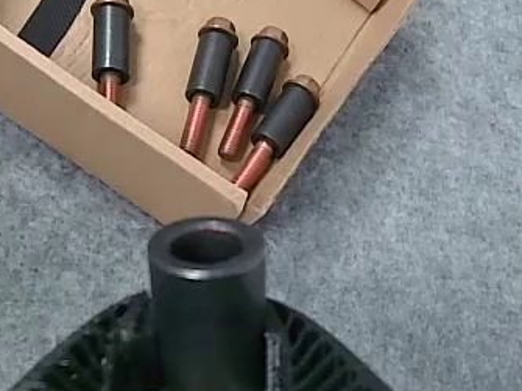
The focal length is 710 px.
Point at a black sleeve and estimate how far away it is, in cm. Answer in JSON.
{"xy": [209, 331], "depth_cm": 12.0}
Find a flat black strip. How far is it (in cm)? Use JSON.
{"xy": [56, 11], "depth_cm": 34.4}
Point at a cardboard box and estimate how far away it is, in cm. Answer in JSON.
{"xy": [78, 128], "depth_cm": 28.9}
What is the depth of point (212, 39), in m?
0.34
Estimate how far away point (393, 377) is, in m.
0.34
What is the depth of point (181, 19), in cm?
36.1
